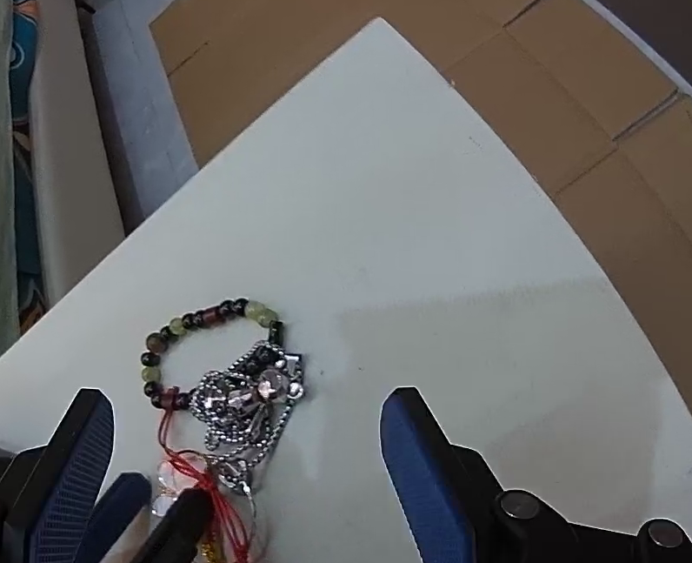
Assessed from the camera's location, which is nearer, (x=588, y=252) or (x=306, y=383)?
(x=588, y=252)

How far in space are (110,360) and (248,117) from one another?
716 mm

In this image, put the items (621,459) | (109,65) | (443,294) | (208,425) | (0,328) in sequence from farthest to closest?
1. (109,65)
2. (0,328)
3. (208,425)
4. (443,294)
5. (621,459)

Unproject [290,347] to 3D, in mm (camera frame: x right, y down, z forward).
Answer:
(-21, 26, 210)

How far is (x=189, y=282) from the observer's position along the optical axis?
0.803 ft

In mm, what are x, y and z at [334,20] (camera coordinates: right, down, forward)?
(-6, -453, 861)

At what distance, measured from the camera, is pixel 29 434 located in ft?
0.892

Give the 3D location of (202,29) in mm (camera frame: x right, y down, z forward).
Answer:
(-290, -541, 1027)

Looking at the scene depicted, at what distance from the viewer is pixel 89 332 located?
0.885 ft

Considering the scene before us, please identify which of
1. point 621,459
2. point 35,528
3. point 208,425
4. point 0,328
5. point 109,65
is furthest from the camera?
point 109,65

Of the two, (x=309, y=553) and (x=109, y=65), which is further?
(x=109, y=65)

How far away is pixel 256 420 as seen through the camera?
20.2 centimetres

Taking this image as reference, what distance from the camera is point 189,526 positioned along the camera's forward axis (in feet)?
0.602

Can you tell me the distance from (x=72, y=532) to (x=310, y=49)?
2.972 ft

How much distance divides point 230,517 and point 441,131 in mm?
173

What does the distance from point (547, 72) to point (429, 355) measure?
617 mm

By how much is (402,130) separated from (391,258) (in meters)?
0.053

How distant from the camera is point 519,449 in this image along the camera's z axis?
0.159 meters

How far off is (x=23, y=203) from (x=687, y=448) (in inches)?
30.02

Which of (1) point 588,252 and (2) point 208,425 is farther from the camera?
(2) point 208,425

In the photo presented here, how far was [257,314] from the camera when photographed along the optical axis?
217mm

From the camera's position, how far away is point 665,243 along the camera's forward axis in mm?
541

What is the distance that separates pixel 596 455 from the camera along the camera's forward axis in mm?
146
